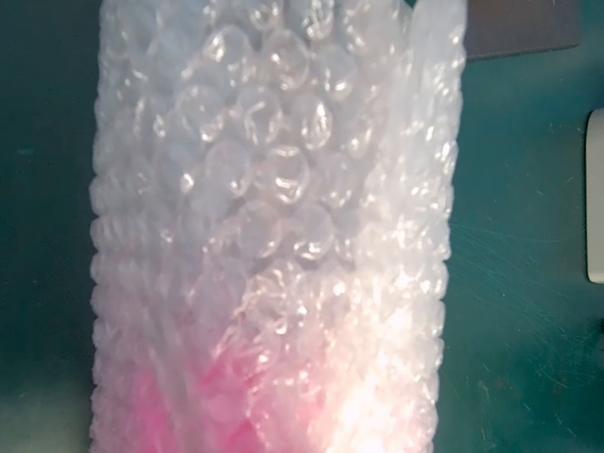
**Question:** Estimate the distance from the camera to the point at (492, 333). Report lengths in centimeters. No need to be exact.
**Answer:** Depth: 25 centimeters.

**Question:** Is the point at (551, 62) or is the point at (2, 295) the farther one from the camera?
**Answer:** It's the point at (551, 62).

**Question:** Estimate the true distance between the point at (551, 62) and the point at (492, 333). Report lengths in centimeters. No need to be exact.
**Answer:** The distance is about 17 centimeters.

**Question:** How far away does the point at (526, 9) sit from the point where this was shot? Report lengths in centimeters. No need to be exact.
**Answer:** About 27 centimeters.

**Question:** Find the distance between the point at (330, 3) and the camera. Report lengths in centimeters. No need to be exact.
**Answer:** Close to 8 centimeters.

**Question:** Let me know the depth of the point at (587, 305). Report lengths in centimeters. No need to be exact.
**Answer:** The camera is 31 centimeters from the point at (587, 305).

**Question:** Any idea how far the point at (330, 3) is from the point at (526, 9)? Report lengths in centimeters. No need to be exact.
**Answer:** 25 centimeters

